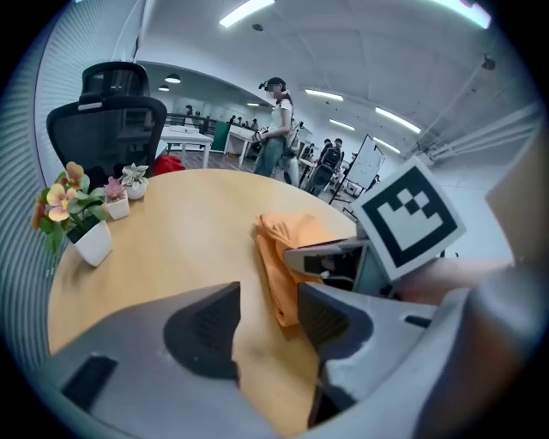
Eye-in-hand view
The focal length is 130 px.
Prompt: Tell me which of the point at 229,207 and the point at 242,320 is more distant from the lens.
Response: point at 229,207

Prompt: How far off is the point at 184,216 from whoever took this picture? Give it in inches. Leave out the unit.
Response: 10.7

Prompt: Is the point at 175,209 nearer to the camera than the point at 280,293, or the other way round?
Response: point at 280,293

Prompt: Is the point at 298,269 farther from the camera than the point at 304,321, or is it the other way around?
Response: point at 298,269

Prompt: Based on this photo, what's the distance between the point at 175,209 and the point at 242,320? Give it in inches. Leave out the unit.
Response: 11.4

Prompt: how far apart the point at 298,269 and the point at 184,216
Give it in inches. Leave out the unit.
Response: 10.9

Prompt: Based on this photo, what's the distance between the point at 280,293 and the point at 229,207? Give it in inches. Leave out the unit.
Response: 10.6

